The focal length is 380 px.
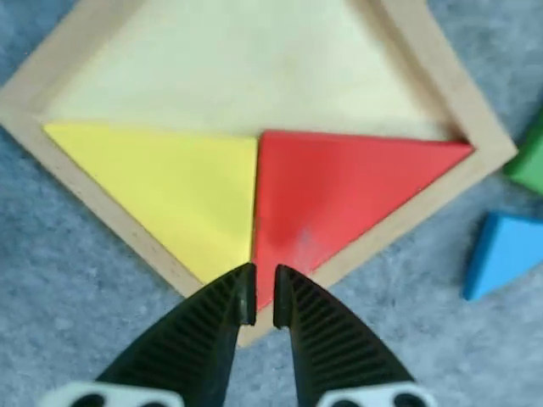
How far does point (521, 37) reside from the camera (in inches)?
4.74

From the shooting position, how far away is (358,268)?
0.480ft

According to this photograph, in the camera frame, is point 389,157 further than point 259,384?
No

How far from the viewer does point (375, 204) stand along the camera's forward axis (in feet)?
0.421

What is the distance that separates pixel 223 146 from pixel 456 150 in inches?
2.94

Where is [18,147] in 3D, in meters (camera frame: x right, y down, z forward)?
(-0.090, -0.019, 0.131)

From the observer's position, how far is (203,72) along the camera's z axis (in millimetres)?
122

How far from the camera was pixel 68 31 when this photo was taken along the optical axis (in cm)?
11.2

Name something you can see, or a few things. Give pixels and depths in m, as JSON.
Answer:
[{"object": "red triangle", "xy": [339, 186], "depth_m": 0.126}, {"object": "yellow triangle", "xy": [170, 186], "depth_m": 0.126}]

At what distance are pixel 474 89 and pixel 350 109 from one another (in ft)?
0.124

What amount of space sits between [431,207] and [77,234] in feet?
0.416

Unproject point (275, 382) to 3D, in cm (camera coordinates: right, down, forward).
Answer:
(-0.3, 7.6, 16.2)

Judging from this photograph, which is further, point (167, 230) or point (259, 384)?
point (259, 384)

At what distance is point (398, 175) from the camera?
12.5 cm

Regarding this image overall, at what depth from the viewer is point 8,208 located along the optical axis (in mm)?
139

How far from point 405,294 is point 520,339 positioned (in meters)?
0.052

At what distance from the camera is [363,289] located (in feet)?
0.488
